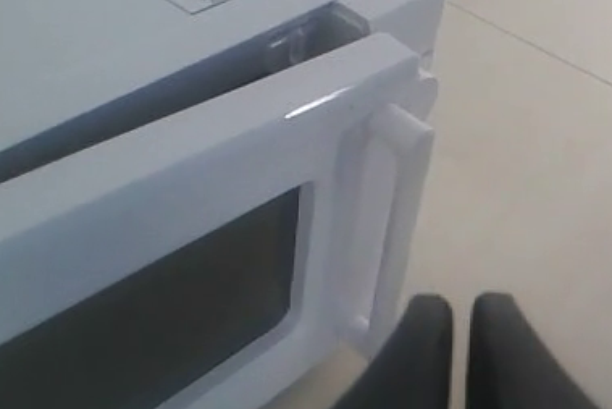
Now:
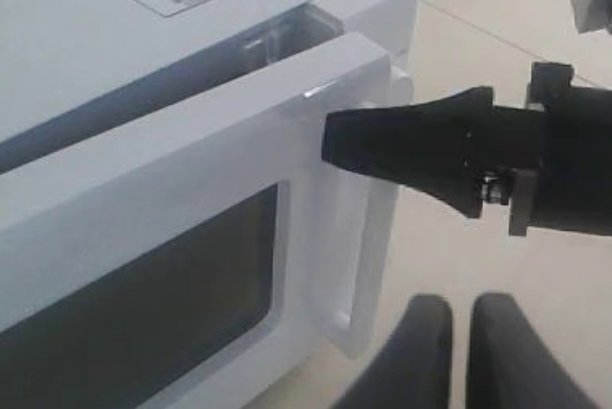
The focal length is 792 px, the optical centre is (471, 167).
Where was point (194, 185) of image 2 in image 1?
[218, 185]
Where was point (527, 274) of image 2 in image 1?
[545, 278]
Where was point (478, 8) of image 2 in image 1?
[498, 8]
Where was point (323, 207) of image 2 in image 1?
[345, 209]
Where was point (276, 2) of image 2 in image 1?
[303, 1]
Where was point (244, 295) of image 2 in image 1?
[264, 295]
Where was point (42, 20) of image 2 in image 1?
[68, 15]
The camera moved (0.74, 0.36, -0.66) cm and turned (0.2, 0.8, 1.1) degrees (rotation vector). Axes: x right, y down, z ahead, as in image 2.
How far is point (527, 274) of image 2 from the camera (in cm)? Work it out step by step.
Same point in image 1: (545, 278)
Lens distortion: small
With the camera's turn undone = (545, 278) rotated by (-0.2, -0.8, -1.1) degrees = (536, 279)
Shift in x = 536 - 527 = 9 px, too small to triangulate
Depth by eye ≈ 66.2 cm
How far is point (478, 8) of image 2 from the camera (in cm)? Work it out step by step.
Same point in image 1: (498, 8)
Lens distortion: small
With the camera's turn undone = (498, 8) rotated by (-0.2, -0.8, -1.1) degrees = (484, 11)
Shift in x = 484 - 478 = 6 px, too small to triangulate
Depth by eye ≈ 100.3 cm
